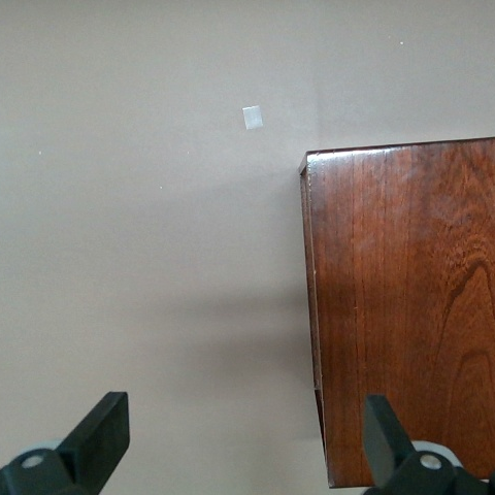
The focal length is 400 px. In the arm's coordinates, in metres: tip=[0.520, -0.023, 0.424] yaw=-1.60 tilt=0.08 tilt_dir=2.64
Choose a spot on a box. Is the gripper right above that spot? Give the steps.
Box: at (449, 299)
Spot straight below the gripper: (276, 247)
Error right in the image ≈ 0.171 m
Error up in the image ≈ -0.020 m
Image right, in the arm's axes = (cos(yaw), sin(yaw)) = (cos(-1.60), sin(-1.60)) = (-0.029, -1.000)
Image up, in the arm's axes = (-sin(yaw), cos(yaw)) = (1.000, -0.029)
Move = error right × image right + error up × image up = 0.171 × (-0.029, -1.000) + (-0.020) × (1.000, -0.029) = (-0.025, -0.170) m
Target = tip + move = (0.520, -0.023) + (-0.025, -0.170) = (0.495, -0.193) m
Length of the move = √((-0.025)² + (-0.170)²) = 0.172 m
Lined up (within 0.02 m)? 0.172 ≥ 0.02, so no
